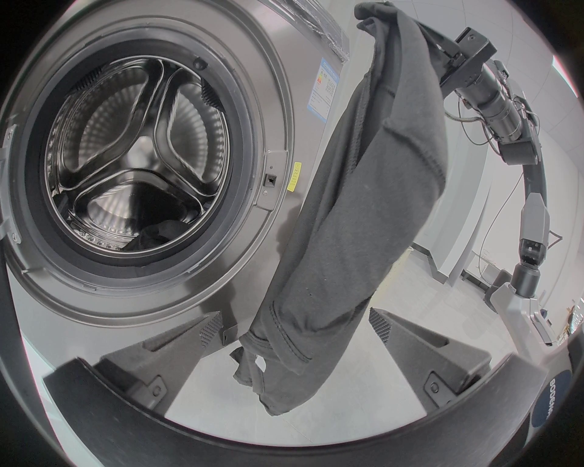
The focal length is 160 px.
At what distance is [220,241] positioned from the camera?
23.3 cm

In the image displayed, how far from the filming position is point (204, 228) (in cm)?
26.1

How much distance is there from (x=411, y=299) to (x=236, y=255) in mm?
1116

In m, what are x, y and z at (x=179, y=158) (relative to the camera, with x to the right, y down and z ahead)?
(-0.301, -0.200, 0.346)

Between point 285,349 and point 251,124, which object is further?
point 251,124

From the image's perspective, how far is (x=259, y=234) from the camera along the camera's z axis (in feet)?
0.953

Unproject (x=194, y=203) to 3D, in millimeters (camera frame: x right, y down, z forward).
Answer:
(-307, -92, 445)

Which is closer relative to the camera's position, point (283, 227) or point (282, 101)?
point (282, 101)

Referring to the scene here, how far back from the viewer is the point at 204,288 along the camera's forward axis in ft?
0.827

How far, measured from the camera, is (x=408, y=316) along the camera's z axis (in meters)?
0.676

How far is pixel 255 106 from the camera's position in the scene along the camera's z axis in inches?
6.83

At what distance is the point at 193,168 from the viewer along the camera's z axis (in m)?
0.395

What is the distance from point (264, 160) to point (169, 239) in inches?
9.24

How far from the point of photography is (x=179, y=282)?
0.207 meters

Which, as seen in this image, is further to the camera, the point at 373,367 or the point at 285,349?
the point at 373,367

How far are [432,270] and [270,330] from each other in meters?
2.090

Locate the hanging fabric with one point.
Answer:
(352, 201)

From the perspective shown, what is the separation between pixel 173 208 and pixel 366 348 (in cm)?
82.3
